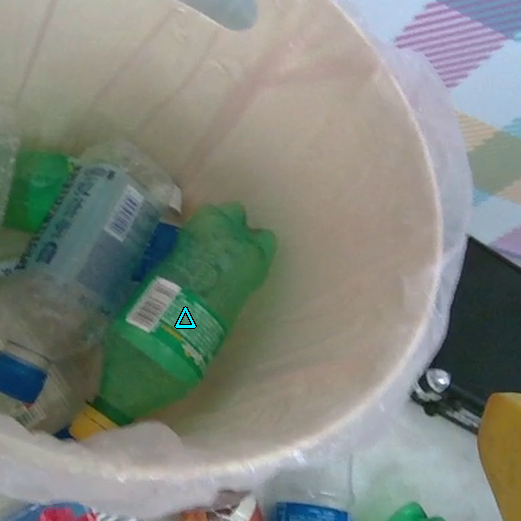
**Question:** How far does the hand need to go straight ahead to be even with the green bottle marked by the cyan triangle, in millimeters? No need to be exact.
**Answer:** 173mm.

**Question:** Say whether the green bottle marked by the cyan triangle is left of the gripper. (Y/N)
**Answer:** Y.

